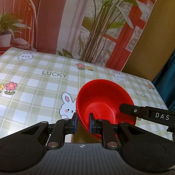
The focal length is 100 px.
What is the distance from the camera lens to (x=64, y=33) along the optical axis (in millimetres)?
423

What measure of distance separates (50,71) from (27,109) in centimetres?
18.0

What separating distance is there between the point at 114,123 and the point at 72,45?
0.43m

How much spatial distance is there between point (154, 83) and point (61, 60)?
68.9cm

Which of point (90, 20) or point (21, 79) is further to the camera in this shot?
point (90, 20)

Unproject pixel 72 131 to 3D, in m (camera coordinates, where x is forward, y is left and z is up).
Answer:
(0.099, 0.016, -0.047)

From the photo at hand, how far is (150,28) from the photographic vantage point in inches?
16.29

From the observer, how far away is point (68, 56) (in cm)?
53.4

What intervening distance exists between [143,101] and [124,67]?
0.827ft

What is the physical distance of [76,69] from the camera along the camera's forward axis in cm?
42.4

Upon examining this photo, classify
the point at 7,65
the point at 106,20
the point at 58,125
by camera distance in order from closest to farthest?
the point at 58,125 → the point at 7,65 → the point at 106,20

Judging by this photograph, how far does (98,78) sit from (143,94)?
0.845 feet

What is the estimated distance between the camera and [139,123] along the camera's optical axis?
323 millimetres

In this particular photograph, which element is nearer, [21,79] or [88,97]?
[88,97]

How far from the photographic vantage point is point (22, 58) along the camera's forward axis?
1.207 feet

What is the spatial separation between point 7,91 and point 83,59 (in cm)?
42.2

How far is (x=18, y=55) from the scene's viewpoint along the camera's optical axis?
37.2cm

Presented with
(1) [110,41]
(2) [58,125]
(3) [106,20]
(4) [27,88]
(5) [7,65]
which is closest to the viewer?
(2) [58,125]

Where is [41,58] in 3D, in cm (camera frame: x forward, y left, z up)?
(40.9, 20.4, 13.4)

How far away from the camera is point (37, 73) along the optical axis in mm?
335

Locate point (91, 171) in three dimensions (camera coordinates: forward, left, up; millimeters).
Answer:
(37, -3, -41)

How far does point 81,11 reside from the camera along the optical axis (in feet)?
1.13

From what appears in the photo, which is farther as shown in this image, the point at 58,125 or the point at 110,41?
the point at 110,41
